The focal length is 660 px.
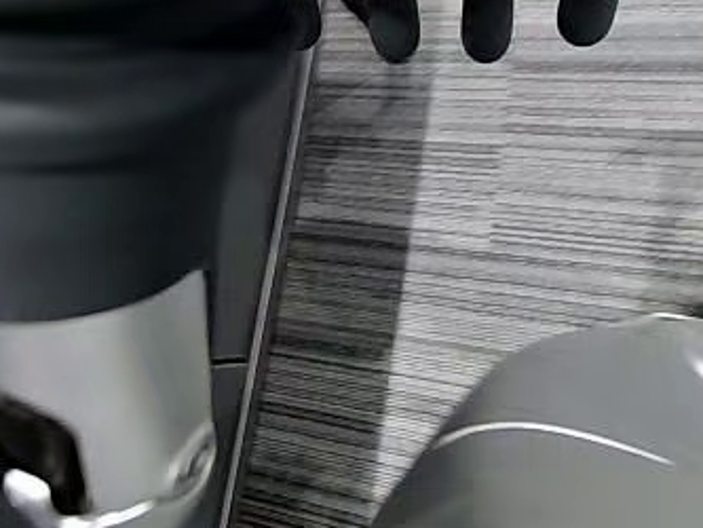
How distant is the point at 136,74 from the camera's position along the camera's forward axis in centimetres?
6.7

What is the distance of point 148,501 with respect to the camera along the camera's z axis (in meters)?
0.100

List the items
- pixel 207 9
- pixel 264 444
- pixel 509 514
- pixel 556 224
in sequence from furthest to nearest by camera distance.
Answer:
pixel 264 444, pixel 556 224, pixel 509 514, pixel 207 9

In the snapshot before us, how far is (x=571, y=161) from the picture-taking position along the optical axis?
2.048 ft

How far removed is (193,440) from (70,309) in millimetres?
30

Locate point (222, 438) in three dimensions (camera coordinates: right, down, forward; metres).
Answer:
(-0.128, 0.175, 0.726)

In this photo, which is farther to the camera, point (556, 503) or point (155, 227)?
point (556, 503)

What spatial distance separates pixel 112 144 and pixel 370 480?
653 mm

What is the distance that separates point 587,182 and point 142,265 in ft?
1.949

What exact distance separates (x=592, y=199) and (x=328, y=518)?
0.405 m

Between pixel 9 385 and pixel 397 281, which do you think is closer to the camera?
pixel 9 385

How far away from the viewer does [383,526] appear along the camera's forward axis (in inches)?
7.53

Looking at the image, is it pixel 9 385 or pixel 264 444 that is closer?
pixel 9 385

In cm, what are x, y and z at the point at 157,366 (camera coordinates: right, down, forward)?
(-2.4, 1.3, 9.0)

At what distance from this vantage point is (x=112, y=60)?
64 millimetres

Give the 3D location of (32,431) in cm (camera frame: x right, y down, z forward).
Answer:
(-3.9, 2.0, 9.0)

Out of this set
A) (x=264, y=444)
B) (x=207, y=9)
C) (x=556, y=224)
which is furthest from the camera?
(x=264, y=444)

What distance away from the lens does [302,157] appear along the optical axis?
2.515 feet

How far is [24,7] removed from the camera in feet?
0.186

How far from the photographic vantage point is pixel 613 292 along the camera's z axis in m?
0.593

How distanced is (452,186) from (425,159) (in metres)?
0.045

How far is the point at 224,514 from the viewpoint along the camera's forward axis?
74.2 cm
